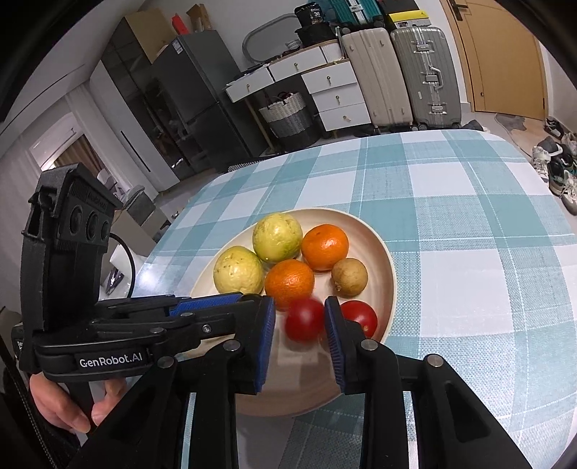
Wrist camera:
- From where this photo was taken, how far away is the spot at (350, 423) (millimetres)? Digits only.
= 107
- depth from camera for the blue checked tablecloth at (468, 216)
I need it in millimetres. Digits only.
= 167
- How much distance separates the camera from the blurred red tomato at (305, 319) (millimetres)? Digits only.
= 132
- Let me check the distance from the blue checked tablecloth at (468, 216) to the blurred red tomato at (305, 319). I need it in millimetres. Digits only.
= 180
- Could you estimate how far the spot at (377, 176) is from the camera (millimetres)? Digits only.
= 261
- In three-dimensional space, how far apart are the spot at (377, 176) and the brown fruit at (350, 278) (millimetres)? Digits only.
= 170
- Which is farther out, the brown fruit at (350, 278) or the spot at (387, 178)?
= spot at (387, 178)
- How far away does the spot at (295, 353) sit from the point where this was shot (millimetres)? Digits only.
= 154
